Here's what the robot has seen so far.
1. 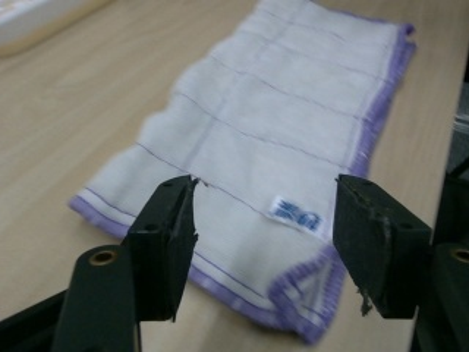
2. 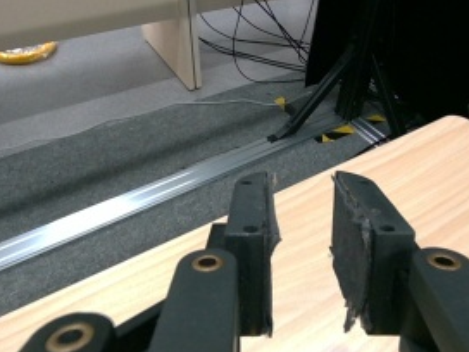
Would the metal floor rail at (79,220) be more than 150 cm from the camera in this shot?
no

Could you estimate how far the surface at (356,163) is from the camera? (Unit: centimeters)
Roughly 42.1 cm from the viewpoint.

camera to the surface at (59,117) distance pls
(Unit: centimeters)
Looks like 146.7 cm.

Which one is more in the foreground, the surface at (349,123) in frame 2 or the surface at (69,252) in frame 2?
That would be the surface at (69,252) in frame 2.

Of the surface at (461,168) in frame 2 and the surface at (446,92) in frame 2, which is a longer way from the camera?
That's the surface at (446,92) in frame 2.

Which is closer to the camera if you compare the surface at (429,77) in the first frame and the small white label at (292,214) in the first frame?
The small white label at (292,214) in the first frame is closer.

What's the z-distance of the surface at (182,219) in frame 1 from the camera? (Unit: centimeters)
About 8.5 cm from the camera.

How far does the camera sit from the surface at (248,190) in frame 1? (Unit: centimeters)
Maybe 17.4 cm.

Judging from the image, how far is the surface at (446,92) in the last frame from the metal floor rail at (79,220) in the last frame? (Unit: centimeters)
The distance is about 116.8 cm.

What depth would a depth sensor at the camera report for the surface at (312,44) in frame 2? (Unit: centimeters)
About 129.8 cm.

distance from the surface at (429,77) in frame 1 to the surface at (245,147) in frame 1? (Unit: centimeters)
Somewhere around 16.3 cm.

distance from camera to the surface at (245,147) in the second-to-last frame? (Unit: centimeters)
That's 19.3 cm.

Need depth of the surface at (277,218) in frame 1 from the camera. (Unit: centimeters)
The camera is 16.2 cm from the surface at (277,218) in frame 1.

